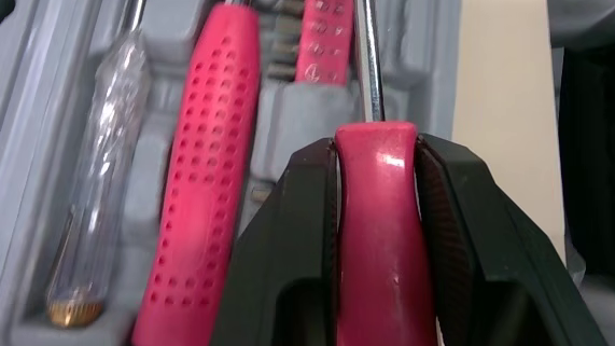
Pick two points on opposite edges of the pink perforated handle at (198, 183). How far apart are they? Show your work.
Physical size ≈ 2.1 cm
Opposite edges: (169, 177), (240, 192)
Size in pixels = √((240 - 169)² + (192 - 177)²) = 73 px
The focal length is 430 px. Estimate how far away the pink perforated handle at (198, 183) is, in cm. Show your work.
Distance from the camera = focal length · physical size / size in pixels = 430 · 2.1 / 73 = 12.4 cm
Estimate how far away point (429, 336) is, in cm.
7.3
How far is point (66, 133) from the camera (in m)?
0.119
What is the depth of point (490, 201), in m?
0.068
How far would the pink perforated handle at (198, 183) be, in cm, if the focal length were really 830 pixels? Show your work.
Distance from the camera = focal length · physical size / size in pixels = 830 · 2.1 / 73 = 23.9 cm
